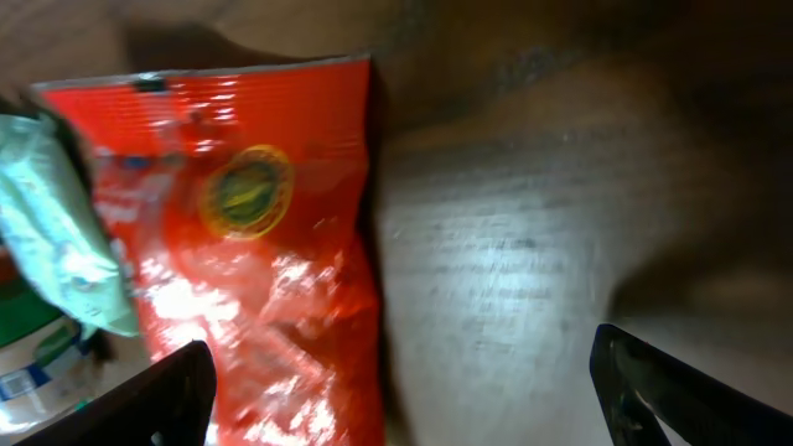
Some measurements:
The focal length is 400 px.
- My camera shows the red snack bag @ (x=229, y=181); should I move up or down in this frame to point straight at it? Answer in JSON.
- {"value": "up"}
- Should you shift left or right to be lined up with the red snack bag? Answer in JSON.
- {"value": "left"}
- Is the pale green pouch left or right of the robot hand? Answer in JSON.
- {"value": "left"}
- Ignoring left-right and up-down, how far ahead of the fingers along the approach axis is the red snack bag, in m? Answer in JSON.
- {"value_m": 0.040}
